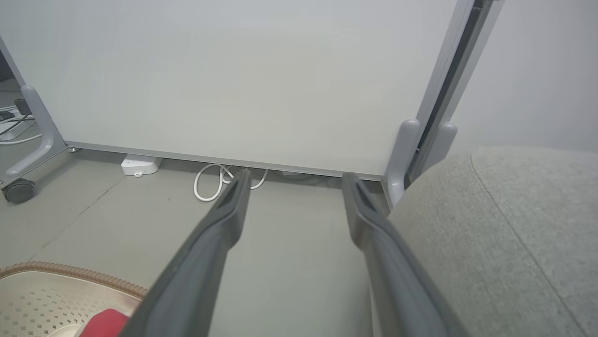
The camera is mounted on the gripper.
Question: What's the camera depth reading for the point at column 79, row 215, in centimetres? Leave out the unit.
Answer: 54.2

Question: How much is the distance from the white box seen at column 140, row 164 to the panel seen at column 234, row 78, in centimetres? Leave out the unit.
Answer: 40.8

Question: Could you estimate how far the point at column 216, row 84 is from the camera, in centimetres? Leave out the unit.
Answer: 50.2

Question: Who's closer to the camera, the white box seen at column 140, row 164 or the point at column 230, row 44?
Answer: point at column 230, row 44

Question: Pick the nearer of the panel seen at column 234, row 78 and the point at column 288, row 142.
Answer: panel seen at column 234, row 78

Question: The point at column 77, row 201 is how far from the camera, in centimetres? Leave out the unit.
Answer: 57.7

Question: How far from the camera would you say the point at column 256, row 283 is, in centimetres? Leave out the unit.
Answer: 44.6

